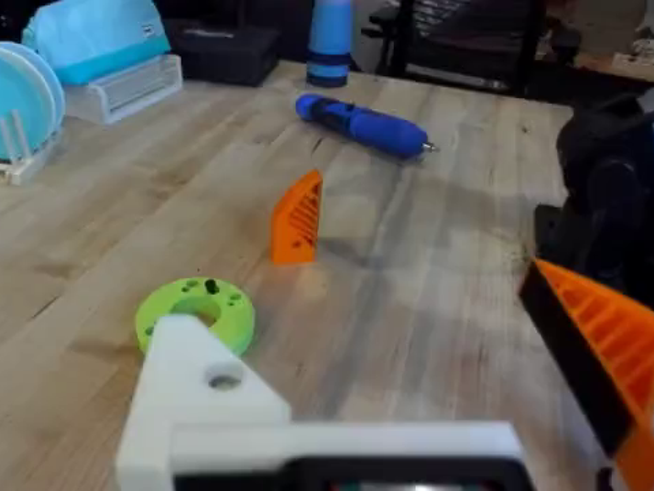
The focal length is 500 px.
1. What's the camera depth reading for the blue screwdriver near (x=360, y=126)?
roughly 26.4 inches
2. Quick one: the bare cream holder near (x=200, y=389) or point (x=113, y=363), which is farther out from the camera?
point (x=113, y=363)
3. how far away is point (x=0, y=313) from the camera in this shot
roughly 14.8 inches
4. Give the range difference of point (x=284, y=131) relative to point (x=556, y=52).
roughly -42.7 inches
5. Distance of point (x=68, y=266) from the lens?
roughly 16.8 inches
